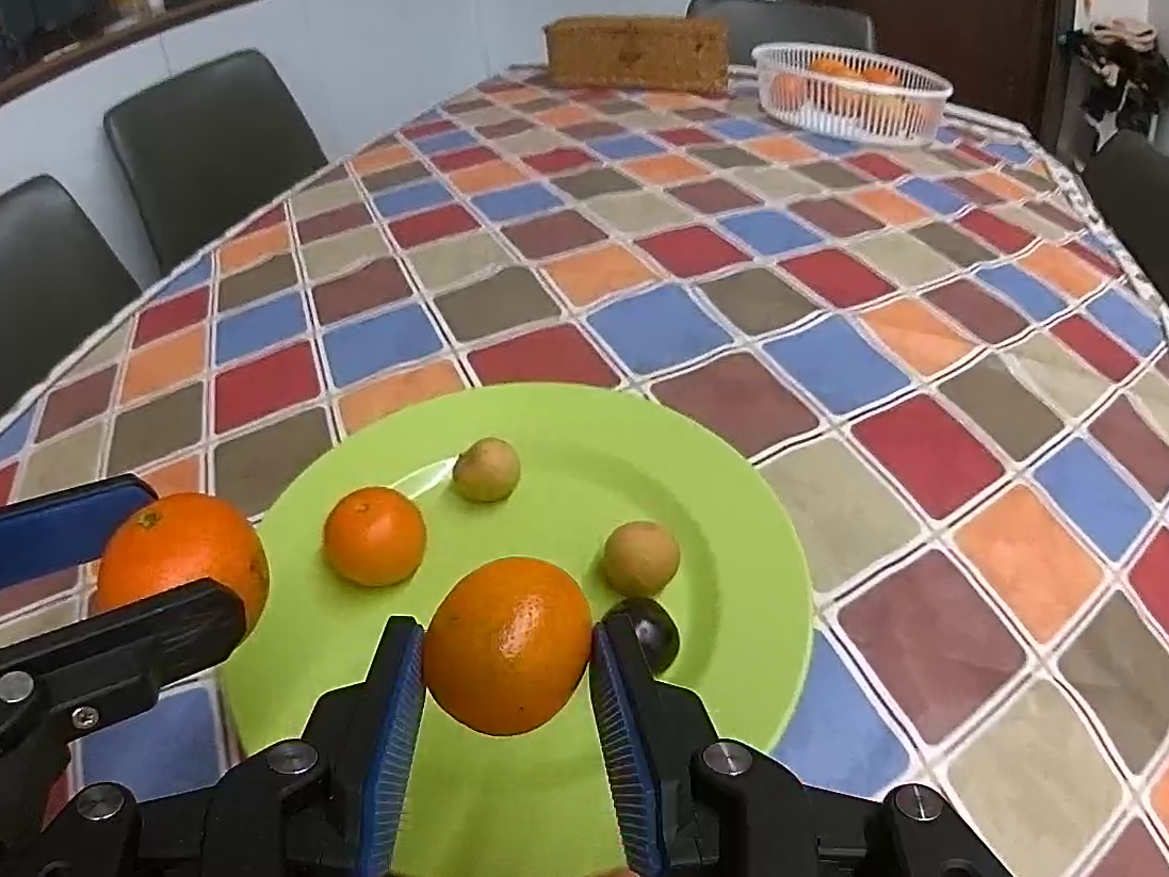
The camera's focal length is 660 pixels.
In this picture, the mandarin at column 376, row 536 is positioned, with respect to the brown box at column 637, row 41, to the left.
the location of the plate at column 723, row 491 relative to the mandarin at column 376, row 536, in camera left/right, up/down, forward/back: 5 inches right, 1 inch up and 1 inch forward
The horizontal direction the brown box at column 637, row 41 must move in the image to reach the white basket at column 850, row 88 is right.
